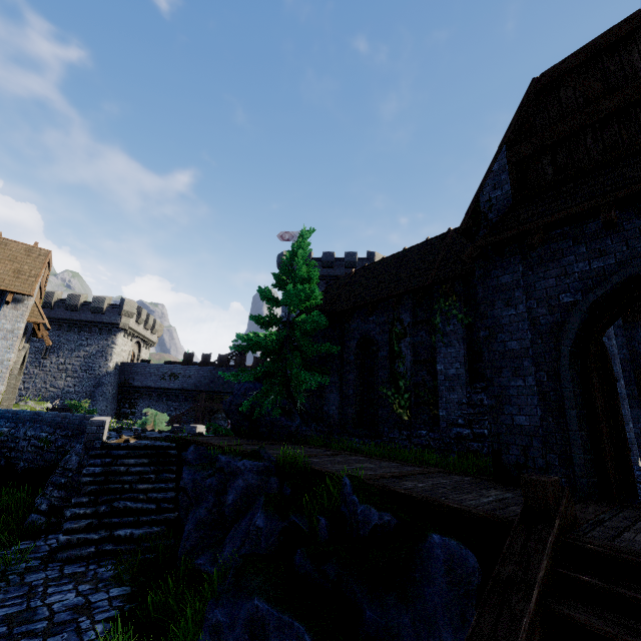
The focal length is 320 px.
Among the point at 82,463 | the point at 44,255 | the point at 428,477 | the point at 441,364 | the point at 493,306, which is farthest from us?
the point at 44,255

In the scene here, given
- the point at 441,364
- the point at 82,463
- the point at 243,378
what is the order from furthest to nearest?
1. the point at 243,378
2. the point at 441,364
3. the point at 82,463

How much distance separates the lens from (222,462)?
6.57 m

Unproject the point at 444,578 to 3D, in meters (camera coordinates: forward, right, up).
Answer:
(3.34, 1.29, -2.68)

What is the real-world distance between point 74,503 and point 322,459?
5.91 metres

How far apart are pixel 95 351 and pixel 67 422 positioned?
26555mm

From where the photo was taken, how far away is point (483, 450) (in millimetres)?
9180

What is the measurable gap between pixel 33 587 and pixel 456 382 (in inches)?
426

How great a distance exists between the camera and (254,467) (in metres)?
6.05

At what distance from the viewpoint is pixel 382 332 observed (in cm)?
1356

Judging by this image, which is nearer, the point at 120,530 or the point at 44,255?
the point at 120,530

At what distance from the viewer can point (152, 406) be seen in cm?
3494

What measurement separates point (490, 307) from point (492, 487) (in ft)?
12.0

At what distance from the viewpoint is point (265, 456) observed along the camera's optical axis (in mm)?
6910

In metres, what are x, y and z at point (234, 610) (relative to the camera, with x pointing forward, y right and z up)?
(3.62, -0.97, -3.28)

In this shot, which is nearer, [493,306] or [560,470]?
[560,470]

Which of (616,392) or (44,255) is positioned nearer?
(616,392)

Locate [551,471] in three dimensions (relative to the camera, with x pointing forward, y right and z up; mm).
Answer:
(5734, 4131, -2697)

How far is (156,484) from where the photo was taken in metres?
8.73

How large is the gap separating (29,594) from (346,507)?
218 inches

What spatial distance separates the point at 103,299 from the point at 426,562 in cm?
4027

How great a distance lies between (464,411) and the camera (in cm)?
995

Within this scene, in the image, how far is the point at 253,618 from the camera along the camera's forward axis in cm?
341
